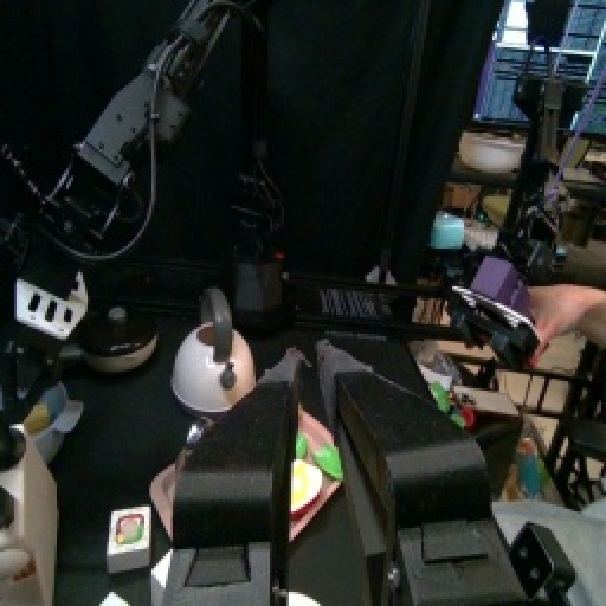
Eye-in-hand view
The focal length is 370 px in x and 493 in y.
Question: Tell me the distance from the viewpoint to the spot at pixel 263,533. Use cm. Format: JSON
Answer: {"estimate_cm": 6.9}

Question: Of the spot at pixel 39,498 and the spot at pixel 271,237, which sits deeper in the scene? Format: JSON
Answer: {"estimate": "spot at pixel 271,237"}

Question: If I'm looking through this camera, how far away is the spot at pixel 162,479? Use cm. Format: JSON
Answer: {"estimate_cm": 42.1}

